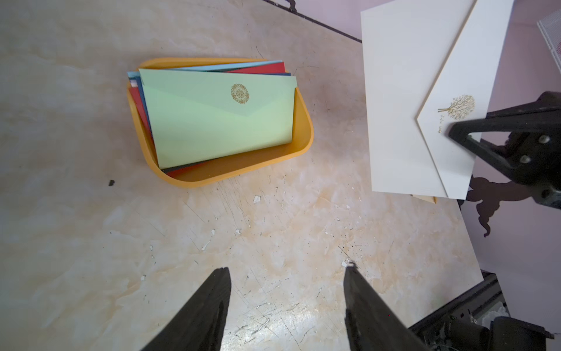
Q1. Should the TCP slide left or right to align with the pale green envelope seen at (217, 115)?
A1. left

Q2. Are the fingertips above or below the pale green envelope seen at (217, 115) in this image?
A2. below

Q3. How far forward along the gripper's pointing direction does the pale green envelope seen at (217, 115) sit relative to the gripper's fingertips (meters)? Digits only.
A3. 0.198

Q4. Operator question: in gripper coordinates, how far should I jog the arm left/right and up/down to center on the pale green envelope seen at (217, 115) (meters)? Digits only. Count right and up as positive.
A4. (-0.086, 0.030)

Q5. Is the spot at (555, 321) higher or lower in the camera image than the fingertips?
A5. lower

